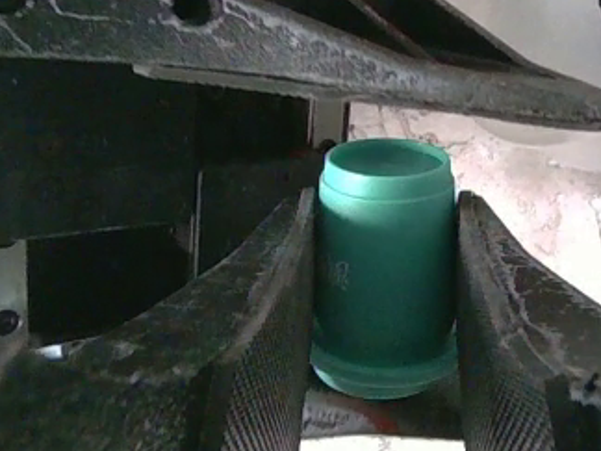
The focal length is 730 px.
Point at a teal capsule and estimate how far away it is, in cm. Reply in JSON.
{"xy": [386, 236], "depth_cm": 12.5}
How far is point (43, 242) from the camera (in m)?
0.162
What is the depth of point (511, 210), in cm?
33.8
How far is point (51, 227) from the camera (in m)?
0.148
